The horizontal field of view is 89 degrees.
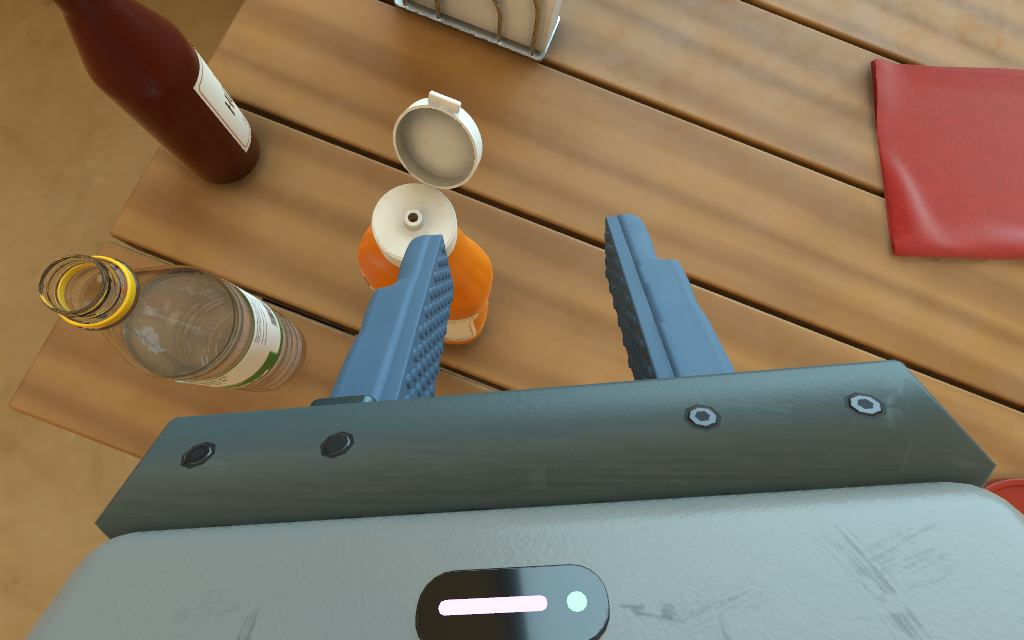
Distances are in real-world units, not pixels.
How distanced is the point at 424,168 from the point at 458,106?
0.140ft

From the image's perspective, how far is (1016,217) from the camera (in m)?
0.499

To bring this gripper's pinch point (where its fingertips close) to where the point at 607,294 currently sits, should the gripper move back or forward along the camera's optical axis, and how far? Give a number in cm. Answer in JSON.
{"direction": "forward", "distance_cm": 29.1}

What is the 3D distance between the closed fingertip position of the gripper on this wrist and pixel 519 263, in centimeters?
29.2

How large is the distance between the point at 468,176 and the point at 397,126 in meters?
0.037

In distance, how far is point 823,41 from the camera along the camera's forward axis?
52.3 centimetres

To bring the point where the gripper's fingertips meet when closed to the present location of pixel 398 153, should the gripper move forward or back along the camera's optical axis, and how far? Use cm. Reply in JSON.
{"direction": "forward", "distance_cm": 7.9}

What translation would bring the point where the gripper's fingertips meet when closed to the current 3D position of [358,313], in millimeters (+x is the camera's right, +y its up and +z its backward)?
(-131, -15, -271)

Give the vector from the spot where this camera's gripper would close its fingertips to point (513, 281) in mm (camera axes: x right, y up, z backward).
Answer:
(-3, 12, -287)

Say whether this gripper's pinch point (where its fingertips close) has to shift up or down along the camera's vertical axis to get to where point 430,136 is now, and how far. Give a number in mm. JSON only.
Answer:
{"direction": "up", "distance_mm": 64}

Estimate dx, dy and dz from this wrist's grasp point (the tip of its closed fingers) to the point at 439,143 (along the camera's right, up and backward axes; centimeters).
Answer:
(-3.8, 6.1, -8.0)

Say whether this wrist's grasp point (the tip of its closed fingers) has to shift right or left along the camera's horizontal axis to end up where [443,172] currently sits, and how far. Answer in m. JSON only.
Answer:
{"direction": "left", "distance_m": 0.037}

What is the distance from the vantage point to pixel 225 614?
5.5 centimetres

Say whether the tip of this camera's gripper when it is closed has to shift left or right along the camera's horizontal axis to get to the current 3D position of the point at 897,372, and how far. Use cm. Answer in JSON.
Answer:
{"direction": "right", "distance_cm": 4.9}

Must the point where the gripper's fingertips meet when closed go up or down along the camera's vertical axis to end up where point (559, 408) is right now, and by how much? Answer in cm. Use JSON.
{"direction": "down", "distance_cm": 3.3}

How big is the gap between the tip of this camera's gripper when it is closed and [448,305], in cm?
2.9

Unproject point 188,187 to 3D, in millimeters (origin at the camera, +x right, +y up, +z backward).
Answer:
(-272, 111, -442)

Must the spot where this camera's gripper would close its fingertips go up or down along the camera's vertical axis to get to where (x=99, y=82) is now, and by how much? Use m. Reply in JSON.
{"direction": "up", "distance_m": 0.123}

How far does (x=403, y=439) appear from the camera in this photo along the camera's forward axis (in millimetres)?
73

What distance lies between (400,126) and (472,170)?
3.8 centimetres
